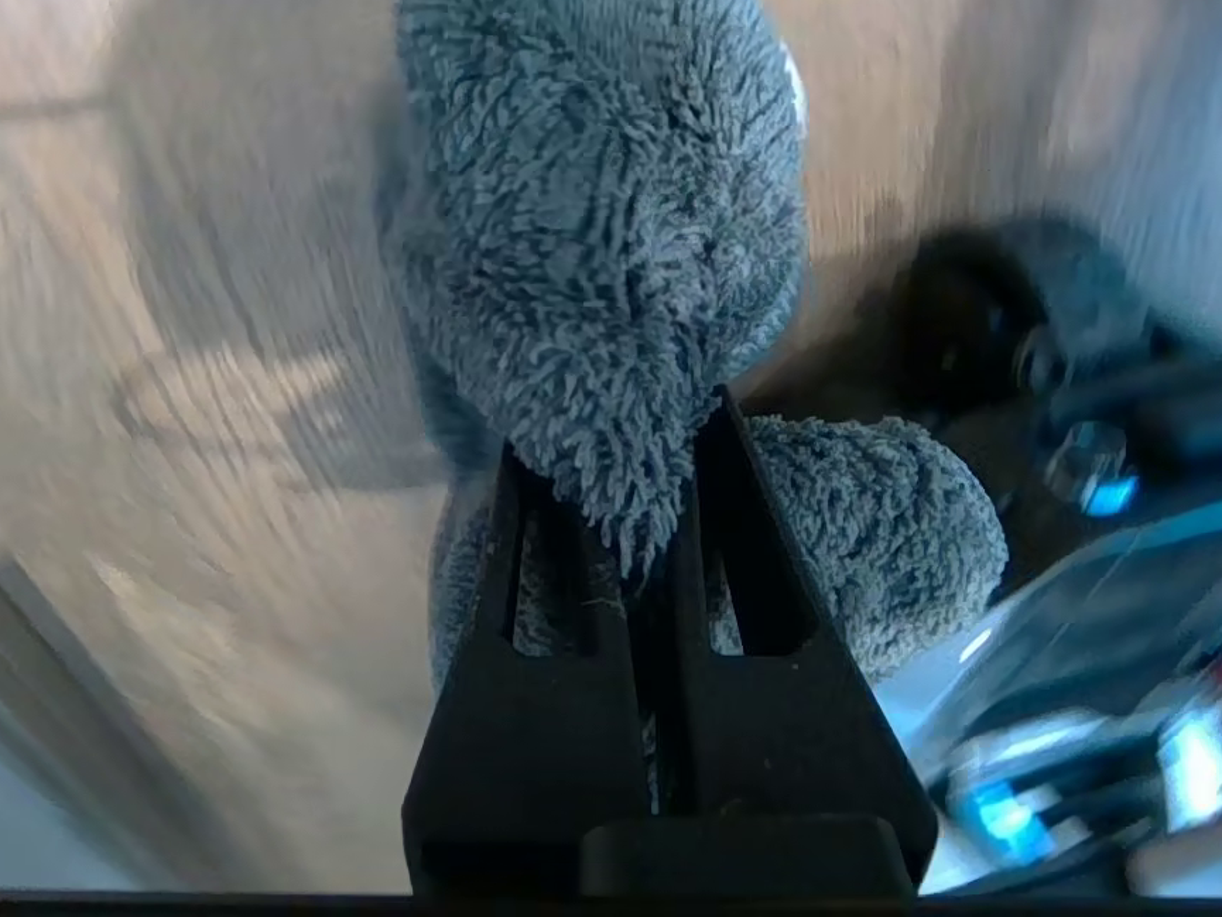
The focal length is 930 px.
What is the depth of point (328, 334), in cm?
49.1
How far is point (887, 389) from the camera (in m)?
0.590
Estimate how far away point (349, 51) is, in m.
0.404
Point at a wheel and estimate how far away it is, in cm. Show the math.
Position in the image: (986, 339)
Opposite edges: (899, 334), (1126, 278)
Size in pixels = sqrt((1126 - 899)^2 + (334 - 278)^2) = 234 px
Physical size ≈ 12.0 cm
Depth = focal length * physical size / size in pixels = 930 * 12.0 / 234 = 47.7 cm
